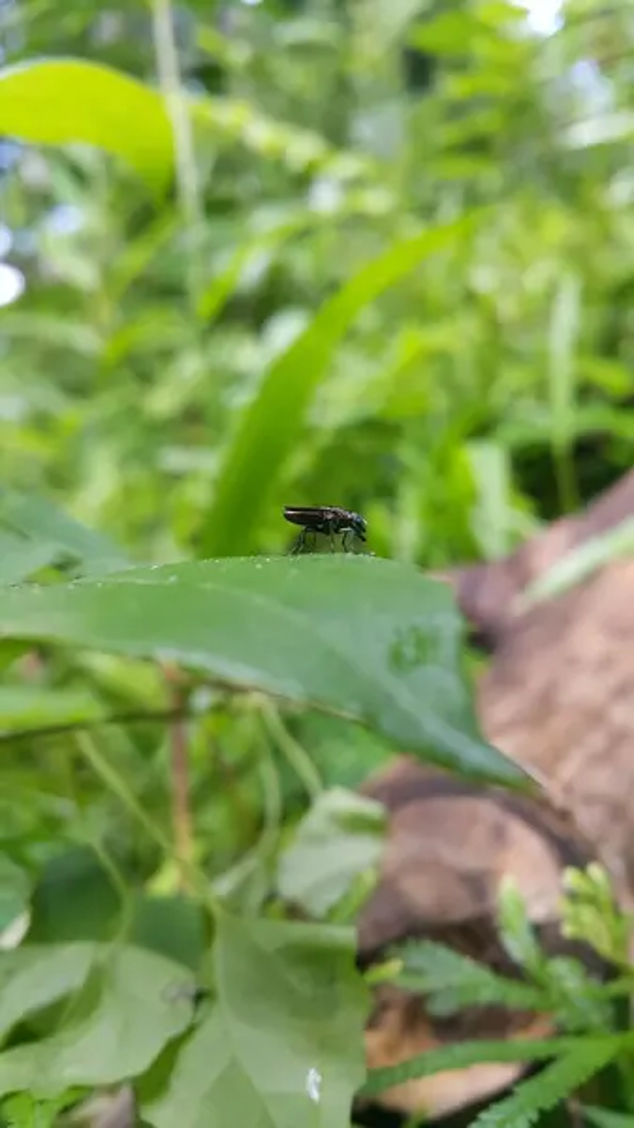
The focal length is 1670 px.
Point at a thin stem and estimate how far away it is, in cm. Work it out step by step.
Pixel: (179, 775)
Edge pixels: (175, 670), (185, 886)
Span in pixels = sqrt((185 - 175)^2 + (886 - 670)^2) = 216 px
True span ≈ 3.2 cm
Distance = focal length * true span / span in pixels = 1670 * 3.2 / 216 = 24.7 cm
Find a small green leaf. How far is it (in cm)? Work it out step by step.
Pixel: (298, 391)
Edge pixels: (204, 549), (463, 219)
Span in pixels = sqrt((463 - 204)^2 + (549 - 219)^2) = 420 px
True span ≈ 6.5 cm
Distance = focal length * true span / span in pixels = 1670 * 6.5 / 420 = 25.8 cm
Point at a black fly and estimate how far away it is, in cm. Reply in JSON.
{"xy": [326, 523], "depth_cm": 17.1}
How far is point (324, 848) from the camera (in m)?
0.212
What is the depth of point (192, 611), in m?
0.139
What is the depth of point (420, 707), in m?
0.137
